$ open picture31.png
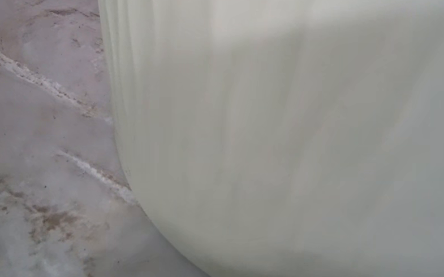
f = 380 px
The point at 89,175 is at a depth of 20.4 centimeters.
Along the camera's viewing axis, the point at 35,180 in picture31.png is 19.5 centimeters out.
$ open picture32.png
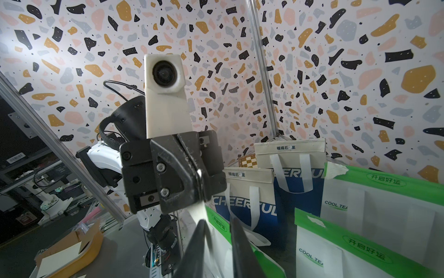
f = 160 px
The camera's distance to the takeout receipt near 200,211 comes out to 9.7 centimeters.
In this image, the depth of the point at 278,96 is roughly 86.7 centimeters.
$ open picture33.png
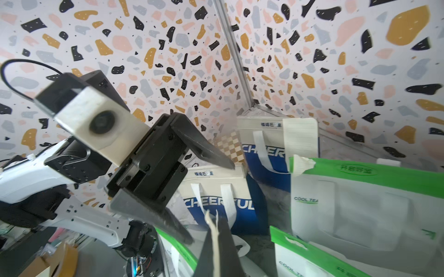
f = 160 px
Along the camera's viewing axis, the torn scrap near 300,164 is 27.4 centimeters out.
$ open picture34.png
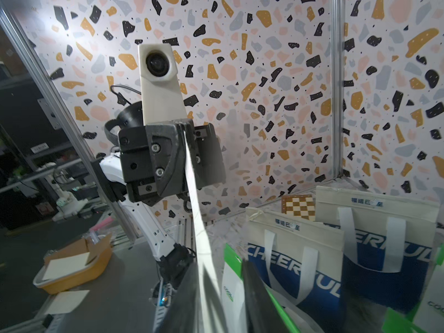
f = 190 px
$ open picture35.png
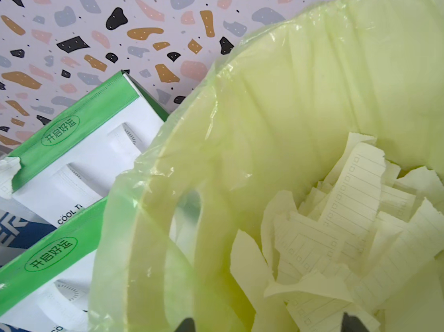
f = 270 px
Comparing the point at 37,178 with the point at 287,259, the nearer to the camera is the point at 287,259.
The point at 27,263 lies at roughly 24.8 centimeters from the camera.
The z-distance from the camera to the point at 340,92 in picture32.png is 56.3 centimeters.
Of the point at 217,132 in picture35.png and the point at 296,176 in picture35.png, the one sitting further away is the point at 296,176 in picture35.png.
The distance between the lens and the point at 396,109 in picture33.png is 39.8 centimeters.
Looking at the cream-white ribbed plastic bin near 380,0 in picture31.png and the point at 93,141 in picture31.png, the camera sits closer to the cream-white ribbed plastic bin near 380,0 in picture31.png.
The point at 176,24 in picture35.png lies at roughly 52.6 centimeters from the camera.
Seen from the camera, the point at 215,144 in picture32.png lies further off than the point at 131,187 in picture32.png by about 3.9 centimeters.
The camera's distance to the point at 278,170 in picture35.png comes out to 25.4 centimeters.
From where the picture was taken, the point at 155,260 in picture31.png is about 18.7 centimeters away.
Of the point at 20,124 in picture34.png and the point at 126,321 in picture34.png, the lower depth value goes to the point at 126,321 in picture34.png.
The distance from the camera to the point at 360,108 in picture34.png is 69.1 centimeters.
